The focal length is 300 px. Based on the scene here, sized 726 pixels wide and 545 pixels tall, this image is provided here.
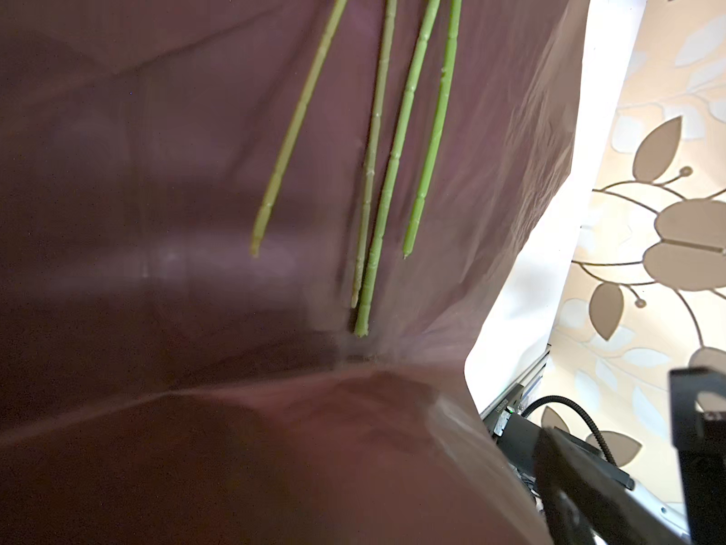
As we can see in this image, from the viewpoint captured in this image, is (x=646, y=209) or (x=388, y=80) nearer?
(x=388, y=80)

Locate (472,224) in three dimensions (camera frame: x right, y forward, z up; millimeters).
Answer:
(87, 233, 35)

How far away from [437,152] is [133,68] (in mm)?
143

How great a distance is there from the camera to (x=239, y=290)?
4.61 inches

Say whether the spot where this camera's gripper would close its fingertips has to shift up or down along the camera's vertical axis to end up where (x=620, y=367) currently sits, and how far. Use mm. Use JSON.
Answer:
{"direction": "down", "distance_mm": 128}

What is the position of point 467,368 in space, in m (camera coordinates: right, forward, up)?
(0.109, 0.307, -0.093)

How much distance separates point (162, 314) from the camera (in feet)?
0.333

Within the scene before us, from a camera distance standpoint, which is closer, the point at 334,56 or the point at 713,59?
the point at 334,56

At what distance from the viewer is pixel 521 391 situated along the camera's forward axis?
1.637 feet

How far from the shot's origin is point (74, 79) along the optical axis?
0.249 feet

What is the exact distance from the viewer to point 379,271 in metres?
0.169

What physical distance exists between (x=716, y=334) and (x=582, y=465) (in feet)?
2.273

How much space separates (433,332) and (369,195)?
126 mm

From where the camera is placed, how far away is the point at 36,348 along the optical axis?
0.084 metres

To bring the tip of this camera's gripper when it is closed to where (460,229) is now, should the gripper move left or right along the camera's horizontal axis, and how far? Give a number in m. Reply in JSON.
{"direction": "right", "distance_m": 0.068}

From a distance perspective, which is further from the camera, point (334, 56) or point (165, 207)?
point (334, 56)

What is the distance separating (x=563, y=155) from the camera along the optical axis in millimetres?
356

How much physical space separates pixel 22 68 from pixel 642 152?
77.6 centimetres

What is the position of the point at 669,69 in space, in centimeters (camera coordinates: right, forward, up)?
(54.7, 50.0, 33.8)

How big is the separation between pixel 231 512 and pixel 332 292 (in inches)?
3.33

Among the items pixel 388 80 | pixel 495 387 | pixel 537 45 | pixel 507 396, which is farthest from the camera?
pixel 507 396

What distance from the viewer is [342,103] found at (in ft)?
0.415

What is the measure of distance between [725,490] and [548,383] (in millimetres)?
577

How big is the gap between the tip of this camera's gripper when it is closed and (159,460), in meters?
0.070

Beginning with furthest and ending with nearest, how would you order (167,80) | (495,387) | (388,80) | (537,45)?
(495,387) → (537,45) → (388,80) → (167,80)

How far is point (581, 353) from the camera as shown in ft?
2.040

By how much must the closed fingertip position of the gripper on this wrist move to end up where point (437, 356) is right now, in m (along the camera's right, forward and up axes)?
(0.057, 0.154, -0.014)
